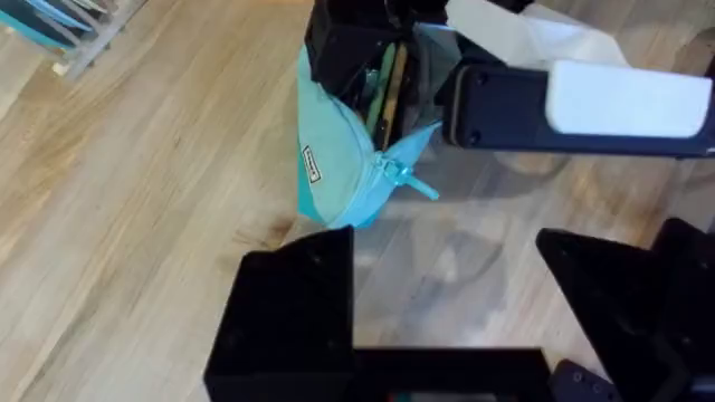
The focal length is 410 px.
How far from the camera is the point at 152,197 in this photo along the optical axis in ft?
1.351

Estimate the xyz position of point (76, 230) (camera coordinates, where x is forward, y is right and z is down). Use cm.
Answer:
(40.8, -27.9, 2.5)

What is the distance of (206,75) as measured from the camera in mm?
428

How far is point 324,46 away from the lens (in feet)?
0.868

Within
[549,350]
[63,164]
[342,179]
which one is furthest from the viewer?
[63,164]

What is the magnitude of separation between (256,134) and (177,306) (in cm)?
18.8

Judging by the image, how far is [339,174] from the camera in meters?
0.341

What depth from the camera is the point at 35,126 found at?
1.386 ft

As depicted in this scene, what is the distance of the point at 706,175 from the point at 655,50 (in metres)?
0.140

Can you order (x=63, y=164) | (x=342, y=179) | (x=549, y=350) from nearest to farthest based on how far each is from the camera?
(x=342, y=179)
(x=549, y=350)
(x=63, y=164)

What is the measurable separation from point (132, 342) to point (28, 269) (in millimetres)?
129

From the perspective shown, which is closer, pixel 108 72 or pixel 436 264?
pixel 436 264

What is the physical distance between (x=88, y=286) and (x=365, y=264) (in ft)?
0.899

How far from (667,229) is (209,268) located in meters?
0.454

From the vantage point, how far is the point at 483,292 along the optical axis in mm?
398

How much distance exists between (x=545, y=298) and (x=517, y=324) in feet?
0.123

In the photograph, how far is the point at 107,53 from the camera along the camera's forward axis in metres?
0.432

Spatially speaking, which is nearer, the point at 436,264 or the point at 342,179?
the point at 342,179

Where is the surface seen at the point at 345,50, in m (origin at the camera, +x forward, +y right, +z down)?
(0.269, -0.006, -0.102)

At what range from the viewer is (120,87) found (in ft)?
1.401

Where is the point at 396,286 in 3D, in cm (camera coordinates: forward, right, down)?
(39.9, 4.1, 8.0)

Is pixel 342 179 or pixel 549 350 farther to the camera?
pixel 549 350

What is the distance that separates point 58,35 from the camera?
15.12 inches
